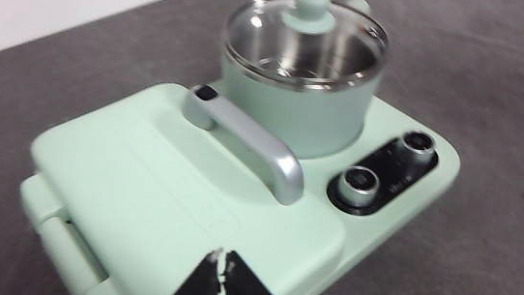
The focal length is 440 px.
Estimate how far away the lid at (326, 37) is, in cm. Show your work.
Actual span: about 15.1 cm
Opposite edges: (224, 35), (387, 39)
Span in the image = sqrt((387 - 224)^2 + (39 - 35)^2) = 163 px
Depth = focal length * actual span / span in the image = 440 * 15.1 / 163 = 40.8 cm
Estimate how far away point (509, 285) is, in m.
0.399
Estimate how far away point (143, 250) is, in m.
0.316
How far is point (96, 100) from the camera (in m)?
0.584
